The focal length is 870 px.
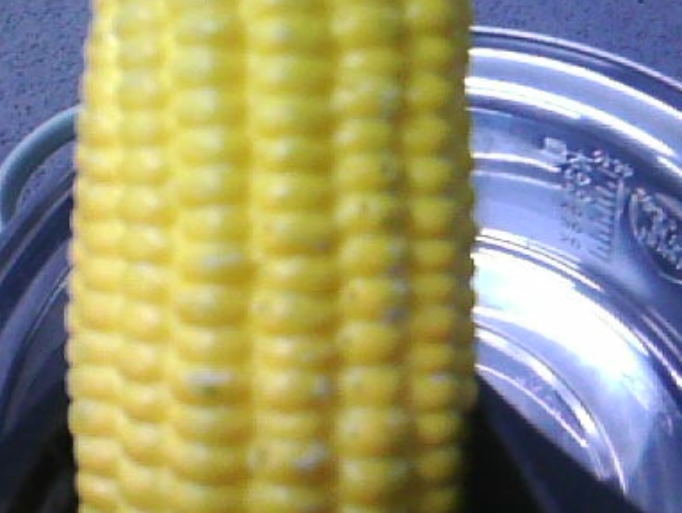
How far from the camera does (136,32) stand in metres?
0.083

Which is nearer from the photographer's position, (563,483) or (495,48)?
(563,483)

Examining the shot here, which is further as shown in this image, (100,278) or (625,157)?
(625,157)

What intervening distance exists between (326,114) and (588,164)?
0.197m

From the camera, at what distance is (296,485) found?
0.269ft

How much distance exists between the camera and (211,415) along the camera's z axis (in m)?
0.081

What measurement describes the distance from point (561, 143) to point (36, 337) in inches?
6.51

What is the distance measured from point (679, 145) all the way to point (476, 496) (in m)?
0.181

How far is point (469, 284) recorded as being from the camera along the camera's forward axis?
3.69 inches

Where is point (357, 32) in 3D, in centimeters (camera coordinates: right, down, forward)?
(0.2, -2.1, 8.3)

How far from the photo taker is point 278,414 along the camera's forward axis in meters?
0.082

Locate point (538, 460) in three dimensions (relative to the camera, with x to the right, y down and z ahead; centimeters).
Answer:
(1.8, 1.9, 8.7)

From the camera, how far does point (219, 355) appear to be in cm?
8.1

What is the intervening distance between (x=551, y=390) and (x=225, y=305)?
0.234 meters

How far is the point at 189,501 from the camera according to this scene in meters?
0.082

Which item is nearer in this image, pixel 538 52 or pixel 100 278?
pixel 100 278

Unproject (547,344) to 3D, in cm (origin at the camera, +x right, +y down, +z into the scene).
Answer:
(6.7, 2.9, 30.2)

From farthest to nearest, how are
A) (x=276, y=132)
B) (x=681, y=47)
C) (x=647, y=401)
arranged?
(x=681, y=47), (x=647, y=401), (x=276, y=132)

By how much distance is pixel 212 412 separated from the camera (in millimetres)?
81

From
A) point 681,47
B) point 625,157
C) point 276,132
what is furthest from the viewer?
point 681,47

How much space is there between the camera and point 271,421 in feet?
0.268

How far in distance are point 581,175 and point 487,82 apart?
39mm
